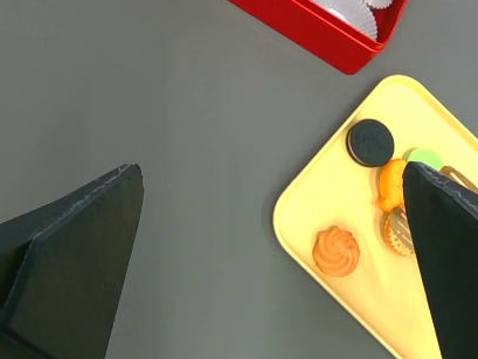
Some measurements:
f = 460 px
Q1. How far does the hand need to go straight ahead to be even with the orange cookie at <392, 175>? [inches] Roughly is fine. Tell me briefly.
A1. The orange cookie at <392, 175>: 6 in.

Q2. How far does the hand need to go straight ahead to be even with the black cookie at <371, 144>? [inches] Roughly is fine. Tell me briefly.
A2. The black cookie at <371, 144>: 7 in.

Q3. How far does the hand need to go straight ahead to be even with the yellow tray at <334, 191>? [inches] Roughly is fine. Tell me briefly.
A3. The yellow tray: 5 in.

Q4. Sideways distance, fingertips to the black cookie at <371, 144>? [inches] Roughly is fine. Tell me briefly.
A4. For the black cookie at <371, 144>: 4 in right.

Q5. Which way should the end effector shift to line up with the orange cookie at <392, 175>, left or right? Tell me briefly.
A5. Confirmed: right.

